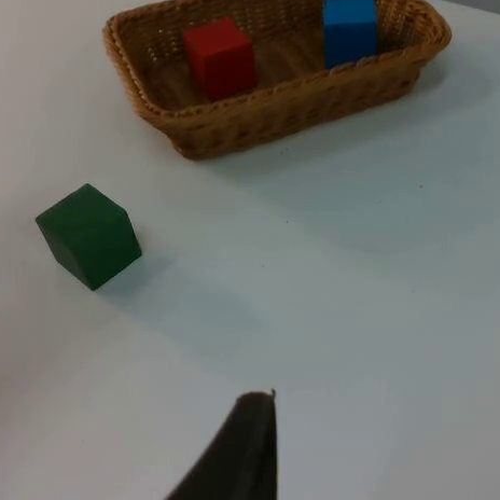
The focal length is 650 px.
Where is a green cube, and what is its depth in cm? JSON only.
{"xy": [86, 230], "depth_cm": 47.5}
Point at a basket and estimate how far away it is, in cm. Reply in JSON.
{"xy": [297, 95], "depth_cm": 54.9}
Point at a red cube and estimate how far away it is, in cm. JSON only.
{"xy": [221, 58], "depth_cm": 59.9}
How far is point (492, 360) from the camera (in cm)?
44.5
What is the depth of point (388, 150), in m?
0.590
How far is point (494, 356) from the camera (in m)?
0.447
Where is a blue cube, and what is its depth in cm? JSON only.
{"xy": [350, 17], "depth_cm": 61.9}
